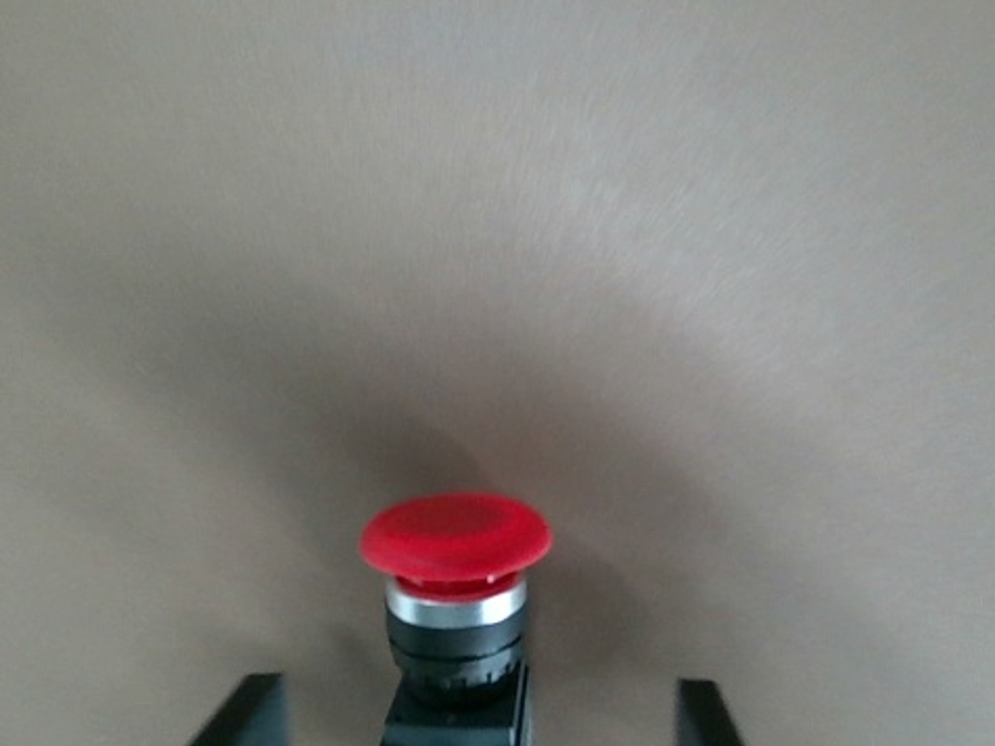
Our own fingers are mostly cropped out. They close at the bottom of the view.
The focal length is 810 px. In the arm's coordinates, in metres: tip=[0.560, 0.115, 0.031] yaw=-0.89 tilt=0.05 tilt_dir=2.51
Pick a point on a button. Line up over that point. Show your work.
Button: at (454, 665)
Spot straight below the gripper: (487, 711)
Error right in the picture: about -0.006 m
Error up in the picture: about 0.012 m
Picture right, in the arm's axes = (cos(yaw), sin(yaw)) = (cos(-0.89), sin(-0.89)) = (0.629, -0.777)
Picture up, in the arm's axes = (-sin(yaw), cos(yaw)) = (0.777, 0.629)
Move = error right * picture right + error up * picture up = -0.006 * (0.629, -0.777) + 0.012 * (0.777, 0.629) = (0.006, 0.012) m
Target = tip + move = (0.560, 0.115) + (0.006, 0.012) = (0.566, 0.127) m
Distance to move = sqrt(0.006^2 + 0.012^2) = 0.013 m
Lined up to begin with (within 0.02 m)? 0.013 < 0.02, so yes
